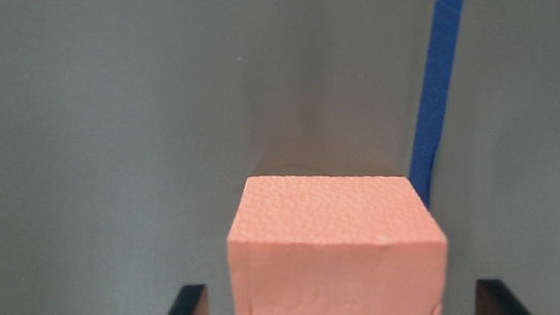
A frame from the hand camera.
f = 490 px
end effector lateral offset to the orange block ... Left by 0.2 cm
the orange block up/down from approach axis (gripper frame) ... Up by 2.4 cm
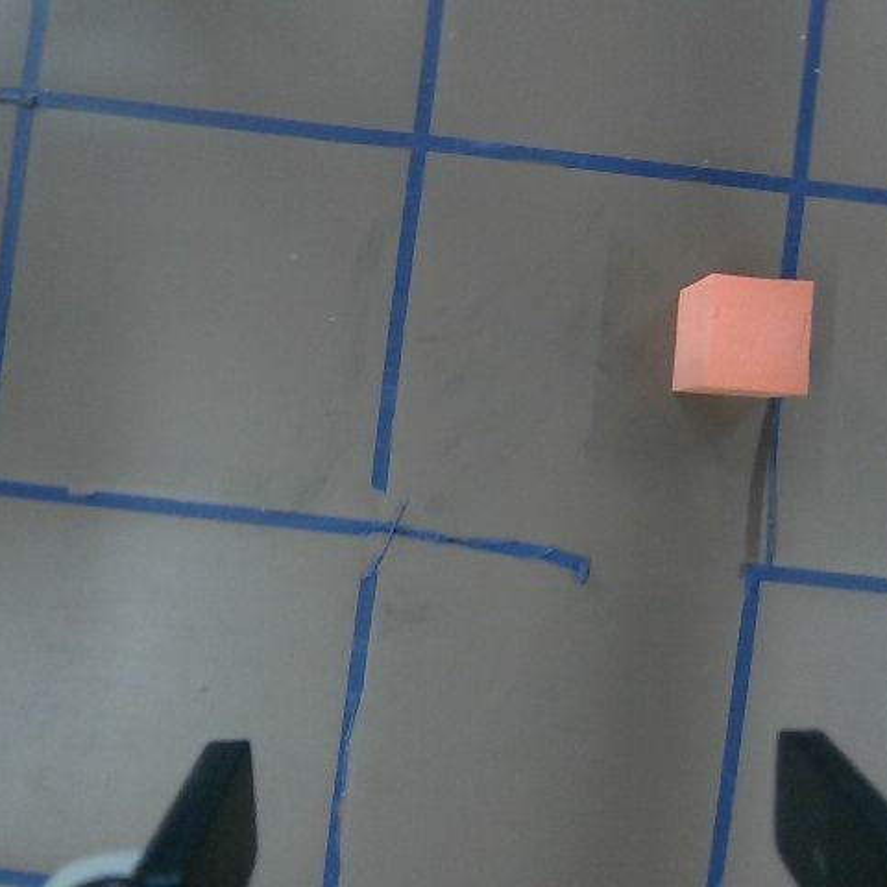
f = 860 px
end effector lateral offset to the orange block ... Right by 14.9 cm
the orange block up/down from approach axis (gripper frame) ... Up by 9.0 cm
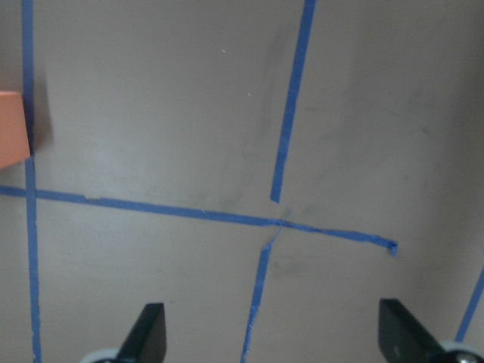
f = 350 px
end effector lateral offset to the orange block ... Left by 22.1 cm
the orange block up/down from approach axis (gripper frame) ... Up by 7.8 cm
